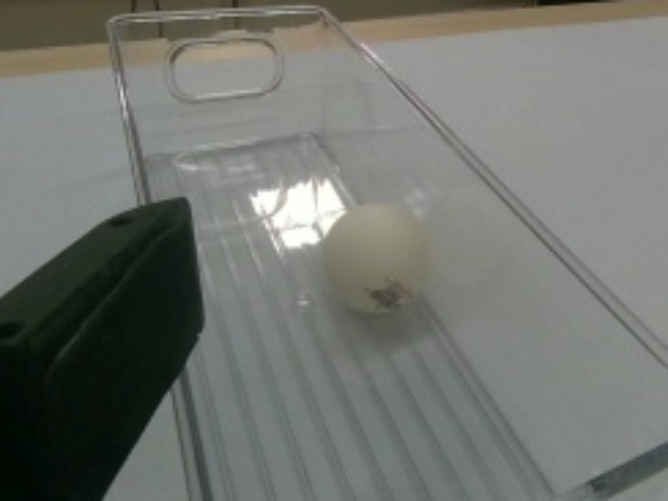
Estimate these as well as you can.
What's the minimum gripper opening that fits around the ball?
39 millimeters
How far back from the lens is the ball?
210 millimeters
